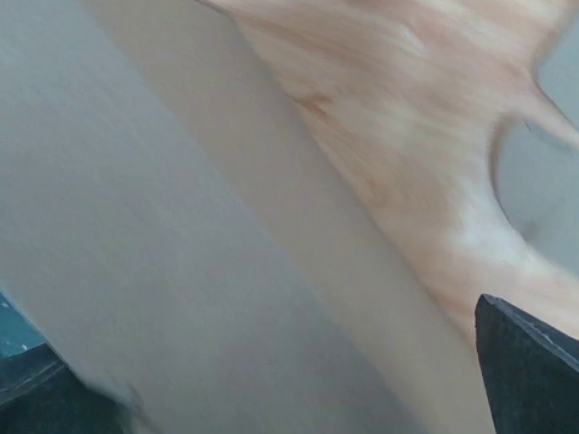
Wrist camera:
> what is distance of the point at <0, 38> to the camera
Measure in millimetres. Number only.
127
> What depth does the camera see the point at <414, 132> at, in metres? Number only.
0.301
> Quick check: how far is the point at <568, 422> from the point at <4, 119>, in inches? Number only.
5.2
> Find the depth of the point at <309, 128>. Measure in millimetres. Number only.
312
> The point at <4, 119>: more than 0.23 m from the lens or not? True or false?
false
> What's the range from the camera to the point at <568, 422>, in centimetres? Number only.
8.7
